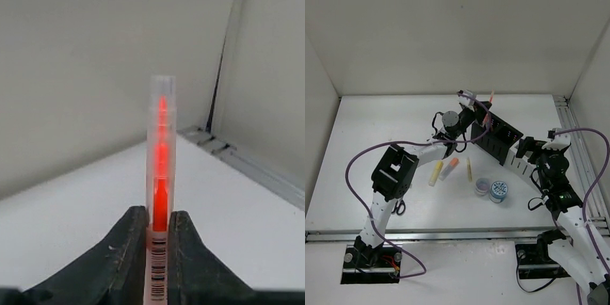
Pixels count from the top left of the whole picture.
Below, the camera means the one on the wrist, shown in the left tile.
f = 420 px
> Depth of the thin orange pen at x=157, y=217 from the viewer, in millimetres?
136 millimetres
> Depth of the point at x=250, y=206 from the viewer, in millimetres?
532 millimetres
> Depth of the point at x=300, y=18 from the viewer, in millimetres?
581 millimetres
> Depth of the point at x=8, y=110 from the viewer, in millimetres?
433 millimetres
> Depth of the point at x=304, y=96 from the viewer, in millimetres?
614 millimetres
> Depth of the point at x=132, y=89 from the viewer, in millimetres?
558 millimetres
